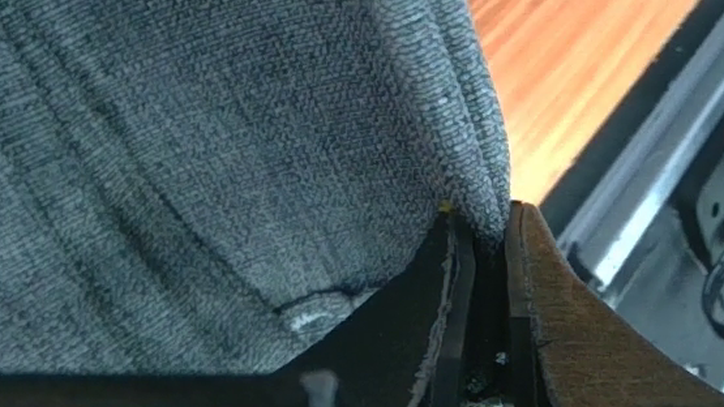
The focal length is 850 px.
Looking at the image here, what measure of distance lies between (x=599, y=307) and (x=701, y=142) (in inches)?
9.10

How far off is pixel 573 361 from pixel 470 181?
60 millimetres

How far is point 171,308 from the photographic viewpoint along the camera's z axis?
0.587ft

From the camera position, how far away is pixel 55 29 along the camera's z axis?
15.5 centimetres

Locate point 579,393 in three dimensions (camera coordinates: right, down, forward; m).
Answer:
(0.019, 0.016, 0.073)

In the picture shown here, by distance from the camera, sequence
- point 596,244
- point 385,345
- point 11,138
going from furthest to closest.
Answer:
point 596,244 → point 11,138 → point 385,345

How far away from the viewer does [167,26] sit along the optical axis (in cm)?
15.9

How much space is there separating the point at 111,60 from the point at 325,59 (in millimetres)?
39

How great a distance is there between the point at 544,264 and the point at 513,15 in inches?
4.96

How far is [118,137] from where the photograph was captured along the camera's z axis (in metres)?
0.166

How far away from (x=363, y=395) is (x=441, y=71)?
76 millimetres

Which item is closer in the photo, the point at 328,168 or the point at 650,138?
the point at 328,168

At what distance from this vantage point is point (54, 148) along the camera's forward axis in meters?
0.161

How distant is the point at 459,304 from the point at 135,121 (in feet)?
0.290

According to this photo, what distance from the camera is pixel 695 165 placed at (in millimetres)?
299

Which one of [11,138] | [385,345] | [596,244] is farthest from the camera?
[596,244]

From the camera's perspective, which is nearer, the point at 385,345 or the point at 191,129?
the point at 385,345

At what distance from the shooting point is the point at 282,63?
0.158 m

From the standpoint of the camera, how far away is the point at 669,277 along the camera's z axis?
30.5 centimetres

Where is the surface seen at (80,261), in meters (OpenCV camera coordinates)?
(-0.051, 0.010, 0.168)

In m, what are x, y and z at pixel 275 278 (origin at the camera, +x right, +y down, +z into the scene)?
(-0.017, 0.015, 0.183)

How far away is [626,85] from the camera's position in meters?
0.267

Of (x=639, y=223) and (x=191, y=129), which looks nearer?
(x=191, y=129)
